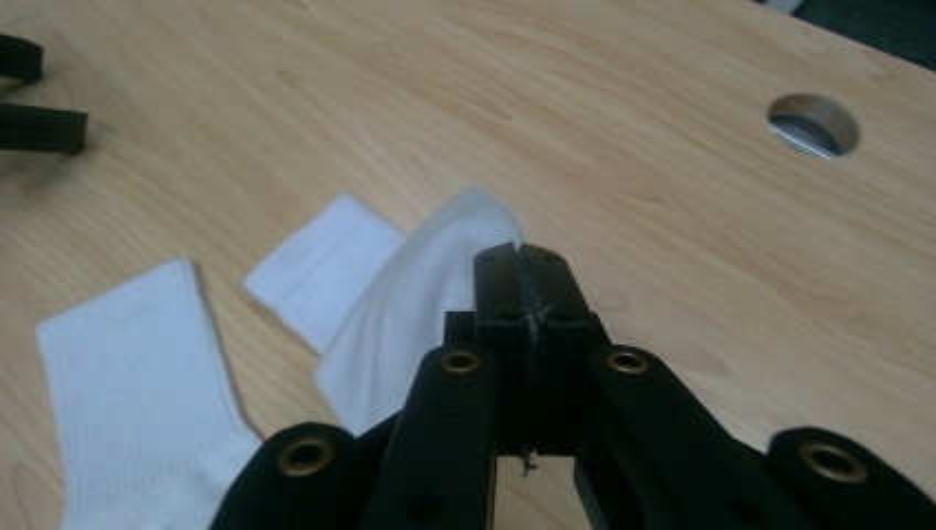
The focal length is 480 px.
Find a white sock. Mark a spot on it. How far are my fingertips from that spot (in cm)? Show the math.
Where the fingertips would meet: pixel (505, 292), depth ≈ 11.2 cm
White sock: pixel (157, 442), depth ≈ 20.0 cm
Forward = object depth - fingertip depth = 20.0 - 11.2 = 8.8 cm
Right of the fingertips ≈ -13.8 cm
Down from the fingertips ≈ 6.8 cm
Total distance = √(forward² + right² + down²) = √(8.8² + (-13.8)² + 6.8²) = 17.7 cm
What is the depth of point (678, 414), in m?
0.062
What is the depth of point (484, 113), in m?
0.286
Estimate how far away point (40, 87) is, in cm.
31.0
